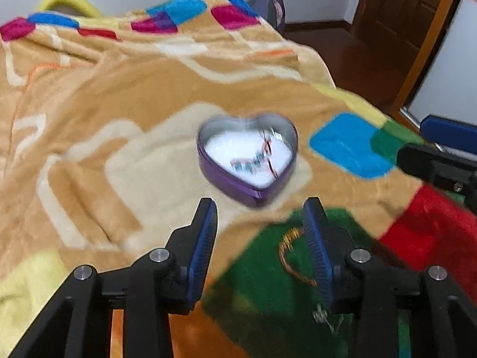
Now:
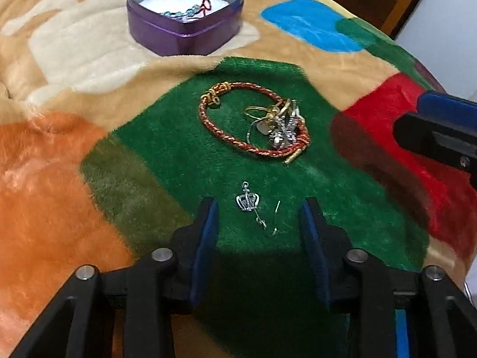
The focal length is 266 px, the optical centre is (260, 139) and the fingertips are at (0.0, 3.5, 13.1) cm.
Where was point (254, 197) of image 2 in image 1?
[324, 313]
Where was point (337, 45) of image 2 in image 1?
[373, 169]
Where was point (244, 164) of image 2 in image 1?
[316, 292]
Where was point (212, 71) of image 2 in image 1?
[284, 223]
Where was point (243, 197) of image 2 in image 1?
[317, 312]
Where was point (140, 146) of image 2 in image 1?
[242, 287]
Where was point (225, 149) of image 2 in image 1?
[302, 284]
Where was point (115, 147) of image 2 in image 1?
[224, 289]
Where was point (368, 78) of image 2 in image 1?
[398, 203]
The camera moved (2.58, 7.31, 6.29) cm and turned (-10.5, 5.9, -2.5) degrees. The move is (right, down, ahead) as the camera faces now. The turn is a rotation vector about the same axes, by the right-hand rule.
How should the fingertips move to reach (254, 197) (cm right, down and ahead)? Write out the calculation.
Match in image 1: (324, 313)
Lens distortion: too large to triangulate
Estimated depth ≈ 12.5 cm
Right of the camera = (x - centre x) * depth / focal length = (254 - 260) * 12.5 / 266 = -0.3 cm
Down from the camera = (y - centre y) * depth / focal length = (197 - 139) * 12.5 / 266 = 2.7 cm
Offset = (right, down, depth) - fingertips = (-0.3, 2.7, 12.5) - (0.0, 3.5, 13.1) = (-0.3, -0.8, -0.6) cm
Between the fingers? yes
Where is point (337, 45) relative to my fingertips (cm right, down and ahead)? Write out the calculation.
Match in image 1: (373, 169)
Lens distortion: too large to triangulate
Estimated depth ≈ 22.4 cm
Right of the camera ≈ 6.9 cm
Down from the camera ≈ -8.5 cm
Offset = (right, down, depth) - fingertips = (6.9, -8.5, 22.4) - (0.0, 3.5, 13.1) = (6.9, -12.0, 9.3) cm
Between the fingers? no
